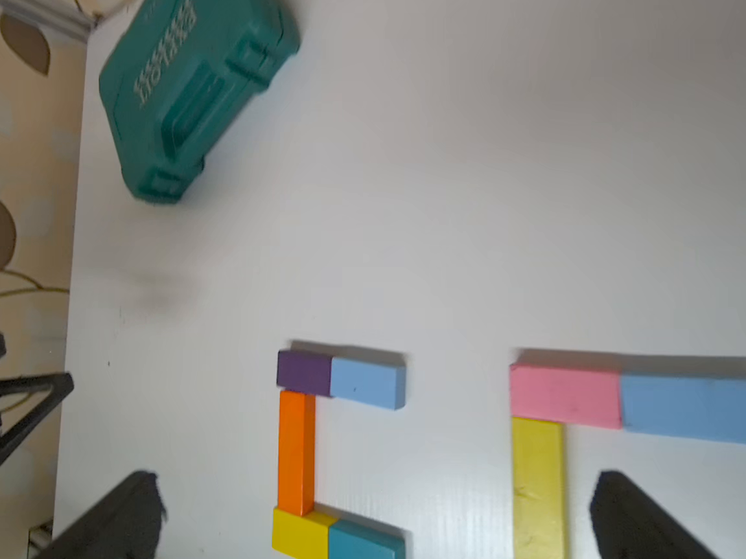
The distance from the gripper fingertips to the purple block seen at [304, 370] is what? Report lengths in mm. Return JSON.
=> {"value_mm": 266}
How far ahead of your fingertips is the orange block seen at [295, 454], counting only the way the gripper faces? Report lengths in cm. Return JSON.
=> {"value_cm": 18.7}
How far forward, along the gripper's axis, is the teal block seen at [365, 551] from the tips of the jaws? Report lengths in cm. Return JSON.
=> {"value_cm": 12.8}
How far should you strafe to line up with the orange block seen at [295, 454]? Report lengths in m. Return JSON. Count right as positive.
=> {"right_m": -0.059}
